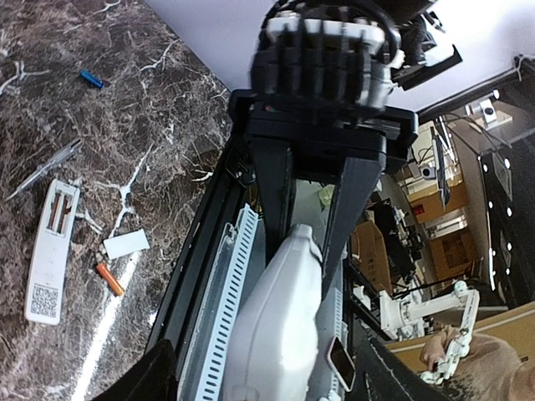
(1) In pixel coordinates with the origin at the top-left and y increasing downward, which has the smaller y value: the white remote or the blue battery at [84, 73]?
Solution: the blue battery
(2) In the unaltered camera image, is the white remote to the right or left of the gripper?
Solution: left
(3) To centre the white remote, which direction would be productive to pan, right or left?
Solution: left
